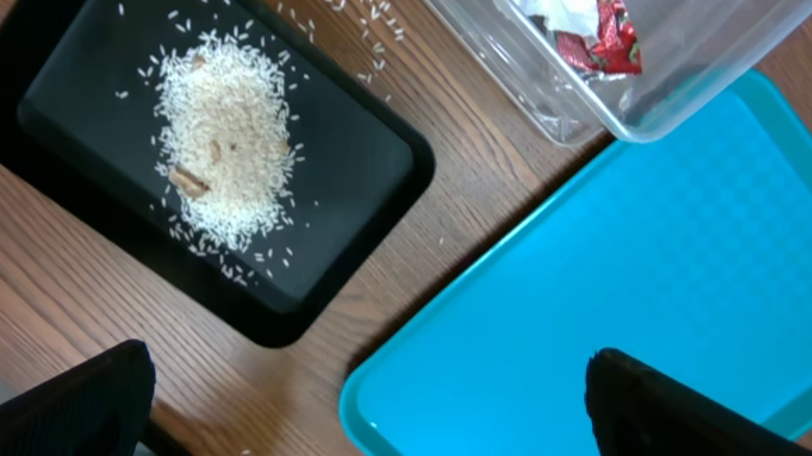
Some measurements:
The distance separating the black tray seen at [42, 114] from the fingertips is 343 mm.
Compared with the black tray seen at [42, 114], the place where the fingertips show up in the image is lower.
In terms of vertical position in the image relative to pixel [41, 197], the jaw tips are further down.
